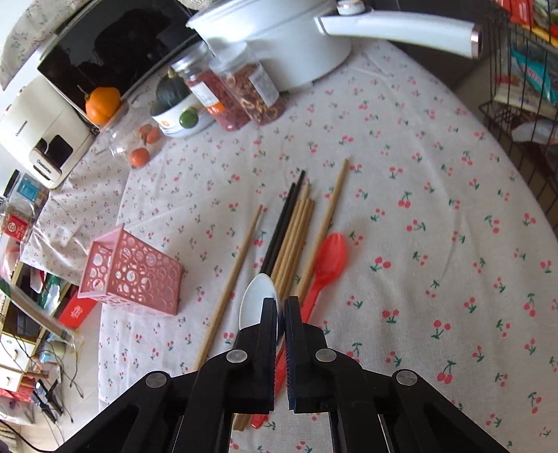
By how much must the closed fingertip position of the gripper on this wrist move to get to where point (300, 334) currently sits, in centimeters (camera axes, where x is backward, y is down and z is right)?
(3.7, 0.1, 0.6)

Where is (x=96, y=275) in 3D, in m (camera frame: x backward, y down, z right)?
(-0.243, 0.047, -0.215)

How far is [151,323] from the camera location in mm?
284

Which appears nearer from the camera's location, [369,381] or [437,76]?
[369,381]

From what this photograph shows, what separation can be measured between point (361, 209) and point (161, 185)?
331 millimetres

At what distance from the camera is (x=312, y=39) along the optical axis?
278 mm

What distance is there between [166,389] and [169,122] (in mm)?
438

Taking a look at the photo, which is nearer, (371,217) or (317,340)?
(317,340)

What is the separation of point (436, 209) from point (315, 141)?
164 mm

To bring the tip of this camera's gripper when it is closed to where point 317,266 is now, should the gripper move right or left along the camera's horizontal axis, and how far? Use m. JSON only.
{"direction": "right", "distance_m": 0.032}

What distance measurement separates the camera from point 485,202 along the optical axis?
0.576ft

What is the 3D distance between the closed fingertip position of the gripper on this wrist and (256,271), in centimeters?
12.7

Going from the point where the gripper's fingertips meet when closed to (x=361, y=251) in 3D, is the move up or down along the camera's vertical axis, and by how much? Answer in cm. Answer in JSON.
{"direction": "up", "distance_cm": 2.2}

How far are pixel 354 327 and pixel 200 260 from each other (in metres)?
0.190

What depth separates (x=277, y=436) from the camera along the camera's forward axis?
6.61 inches

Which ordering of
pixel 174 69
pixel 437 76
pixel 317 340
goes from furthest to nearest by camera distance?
pixel 437 76, pixel 174 69, pixel 317 340

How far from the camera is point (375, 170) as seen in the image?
9.64 inches

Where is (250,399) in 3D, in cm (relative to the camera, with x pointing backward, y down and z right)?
(-6.5, 4.9, -0.9)

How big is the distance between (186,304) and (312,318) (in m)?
0.150

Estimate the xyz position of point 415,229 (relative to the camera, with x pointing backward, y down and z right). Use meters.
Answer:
(-0.201, -0.004, 0.116)

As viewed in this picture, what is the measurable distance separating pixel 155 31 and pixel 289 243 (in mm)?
580

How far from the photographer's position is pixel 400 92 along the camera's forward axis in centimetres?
27.5

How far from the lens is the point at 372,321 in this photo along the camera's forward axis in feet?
0.609

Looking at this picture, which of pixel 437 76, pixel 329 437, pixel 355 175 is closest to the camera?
pixel 329 437

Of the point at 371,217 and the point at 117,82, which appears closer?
the point at 371,217

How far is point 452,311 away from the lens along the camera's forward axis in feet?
0.518

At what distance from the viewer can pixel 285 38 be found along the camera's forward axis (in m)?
0.269
